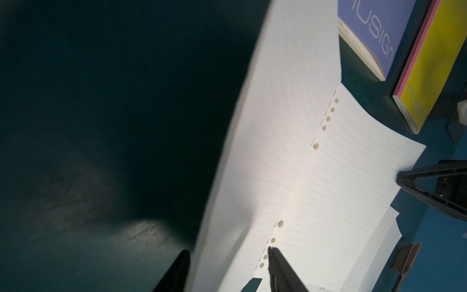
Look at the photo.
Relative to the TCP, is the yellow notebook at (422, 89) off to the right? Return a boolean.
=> True
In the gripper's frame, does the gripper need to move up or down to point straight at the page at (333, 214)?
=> In the gripper's own frame, the vertical direction toward the page at (333, 214) is down.
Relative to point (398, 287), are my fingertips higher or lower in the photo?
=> The fingertips are higher in the photo.
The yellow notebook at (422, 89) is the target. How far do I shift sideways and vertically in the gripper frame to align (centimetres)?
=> It's 28.0 centimetres to the right and 6.0 centimetres up in the gripper's frame.
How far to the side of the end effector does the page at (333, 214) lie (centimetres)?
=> Approximately 12.5 centimetres to the right.
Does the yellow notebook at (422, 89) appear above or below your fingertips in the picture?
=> The yellow notebook at (422, 89) appears above the fingertips in the picture.
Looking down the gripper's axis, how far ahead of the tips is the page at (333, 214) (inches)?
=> 3.3 inches along the approach axis.
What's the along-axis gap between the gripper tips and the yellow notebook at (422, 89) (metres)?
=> Still 0.190 metres.
